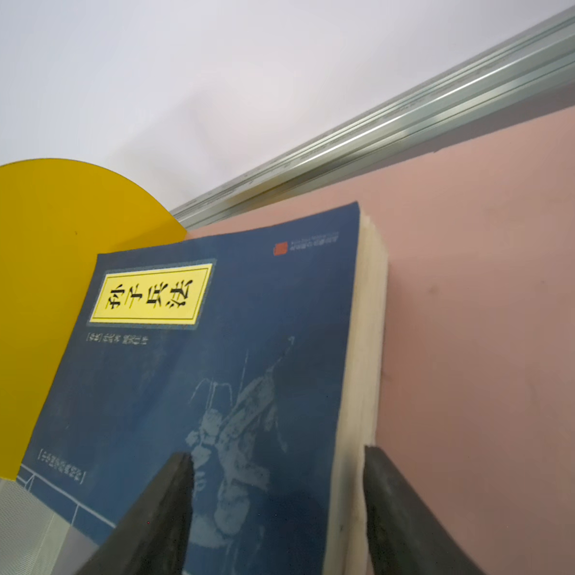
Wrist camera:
Question: Do you need to move left to be aligned with the book @ column 222, row 359? Yes or no?
Answer: yes

Question: Tell me the along-axis distance from the gripper's tips to the book @ column 222, row 359. Report lengths in cm.
Answer: 4.5 cm

